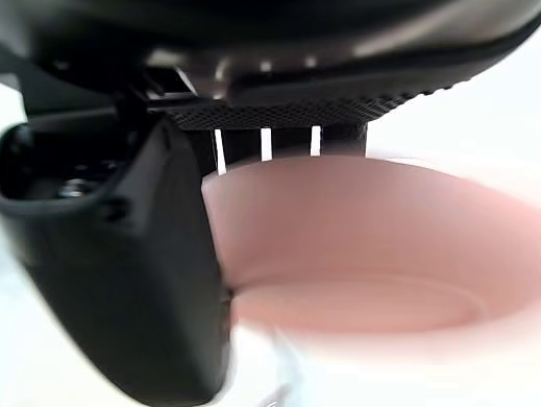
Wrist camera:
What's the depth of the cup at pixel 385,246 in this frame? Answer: 9.5 centimetres
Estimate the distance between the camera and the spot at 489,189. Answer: 9.7 centimetres
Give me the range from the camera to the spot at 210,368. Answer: 6.7 centimetres
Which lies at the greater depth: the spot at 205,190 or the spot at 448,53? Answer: the spot at 205,190
